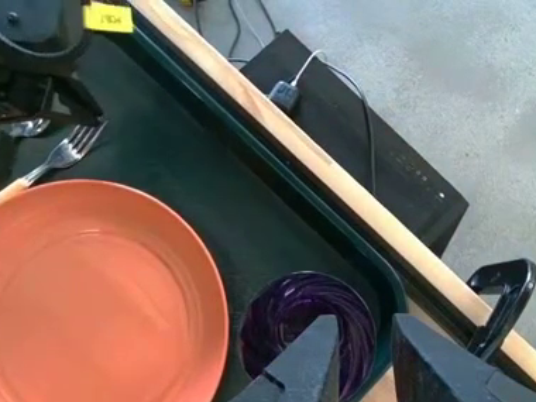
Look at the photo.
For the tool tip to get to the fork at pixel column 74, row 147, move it 24.3 centimetres left, 0.1 centimetres up and 32.9 centimetres forward.
